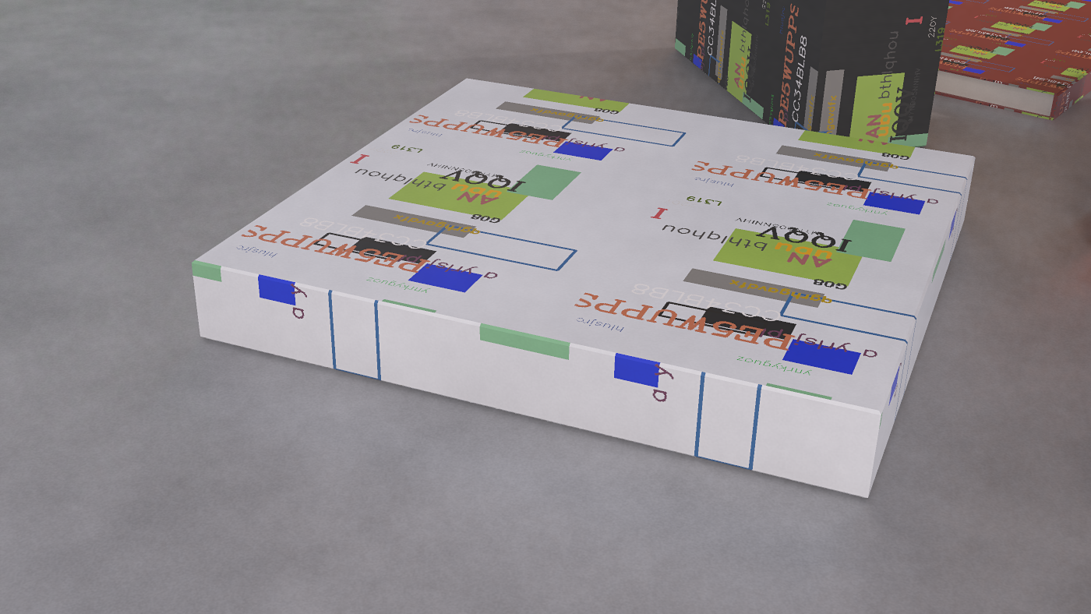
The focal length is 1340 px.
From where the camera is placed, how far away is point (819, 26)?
1.851 ft

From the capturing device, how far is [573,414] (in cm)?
39.3

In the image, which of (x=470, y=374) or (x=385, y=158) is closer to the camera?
(x=470, y=374)

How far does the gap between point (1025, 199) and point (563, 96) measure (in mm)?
196

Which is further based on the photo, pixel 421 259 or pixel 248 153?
pixel 248 153

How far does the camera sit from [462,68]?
0.691m

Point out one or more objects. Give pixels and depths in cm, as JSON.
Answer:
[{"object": "box", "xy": [614, 274], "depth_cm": 42.2}]

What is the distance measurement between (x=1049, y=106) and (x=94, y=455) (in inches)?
18.46

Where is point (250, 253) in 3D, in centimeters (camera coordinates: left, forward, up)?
(9.5, 43.1, 1.7)

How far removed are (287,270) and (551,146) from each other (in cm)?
13.8

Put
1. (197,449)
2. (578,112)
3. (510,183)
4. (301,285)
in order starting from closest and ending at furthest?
(197,449) → (301,285) → (510,183) → (578,112)

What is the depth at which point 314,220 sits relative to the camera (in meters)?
0.455

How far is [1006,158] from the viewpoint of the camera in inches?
23.32

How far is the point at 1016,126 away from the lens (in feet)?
2.062

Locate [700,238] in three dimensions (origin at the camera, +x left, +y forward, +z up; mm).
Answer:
(-52, 447, 23)

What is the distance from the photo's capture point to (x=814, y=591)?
33.3 centimetres

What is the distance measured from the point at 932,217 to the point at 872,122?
13.4cm

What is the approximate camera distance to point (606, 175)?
1.619 feet
